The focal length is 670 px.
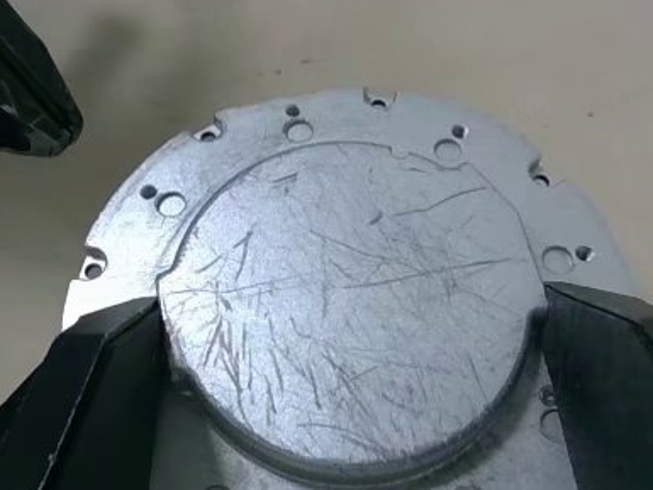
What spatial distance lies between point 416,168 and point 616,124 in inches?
3.63

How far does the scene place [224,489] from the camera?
0.091 metres

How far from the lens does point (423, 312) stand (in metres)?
0.098

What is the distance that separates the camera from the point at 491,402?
9.3cm

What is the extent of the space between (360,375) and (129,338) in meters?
0.032

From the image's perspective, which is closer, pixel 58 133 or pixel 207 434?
pixel 207 434

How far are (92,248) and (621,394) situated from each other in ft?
0.258

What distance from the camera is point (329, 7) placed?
0.204 metres

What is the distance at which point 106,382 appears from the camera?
0.073 metres

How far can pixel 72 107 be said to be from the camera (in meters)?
0.144

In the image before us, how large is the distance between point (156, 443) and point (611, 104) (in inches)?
5.69

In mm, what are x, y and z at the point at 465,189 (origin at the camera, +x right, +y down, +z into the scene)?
(22, -9, 107)

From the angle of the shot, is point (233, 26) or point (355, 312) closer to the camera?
point (355, 312)

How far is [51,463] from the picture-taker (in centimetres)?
6.1

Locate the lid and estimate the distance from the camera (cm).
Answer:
[360,324], 9.7 cm

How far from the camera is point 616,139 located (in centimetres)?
17.4

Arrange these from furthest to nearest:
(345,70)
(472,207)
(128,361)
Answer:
(345,70)
(472,207)
(128,361)

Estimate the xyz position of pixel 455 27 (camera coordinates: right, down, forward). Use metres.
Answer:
(0.037, -0.062, 0.195)
